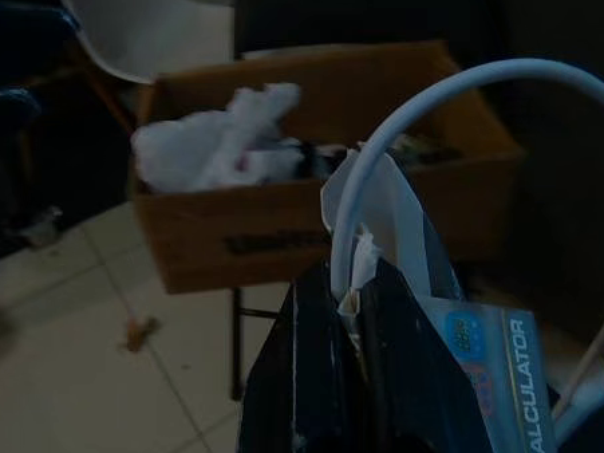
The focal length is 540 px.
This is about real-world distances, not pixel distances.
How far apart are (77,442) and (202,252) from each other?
1.662 ft

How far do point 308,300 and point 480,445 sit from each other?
30 mm

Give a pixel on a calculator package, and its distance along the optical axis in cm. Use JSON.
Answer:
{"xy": [500, 389], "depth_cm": 10.7}

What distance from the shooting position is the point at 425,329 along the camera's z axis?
7.9cm

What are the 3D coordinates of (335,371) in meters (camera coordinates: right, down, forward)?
(0.004, 0.019, 0.073)

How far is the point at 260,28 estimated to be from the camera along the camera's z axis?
83.9 centimetres

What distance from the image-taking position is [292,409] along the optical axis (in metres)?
0.067

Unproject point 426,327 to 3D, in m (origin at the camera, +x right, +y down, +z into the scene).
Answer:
(0.018, 0.014, 0.079)

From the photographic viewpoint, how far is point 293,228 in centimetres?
62.8

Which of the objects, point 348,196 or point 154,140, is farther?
point 154,140

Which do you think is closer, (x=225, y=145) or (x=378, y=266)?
(x=378, y=266)

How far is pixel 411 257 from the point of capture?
0.126 m

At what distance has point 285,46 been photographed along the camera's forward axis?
2.767 ft

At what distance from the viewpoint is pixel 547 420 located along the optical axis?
112 millimetres

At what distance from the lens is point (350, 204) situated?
94 mm

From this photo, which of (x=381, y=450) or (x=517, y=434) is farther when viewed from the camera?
(x=517, y=434)
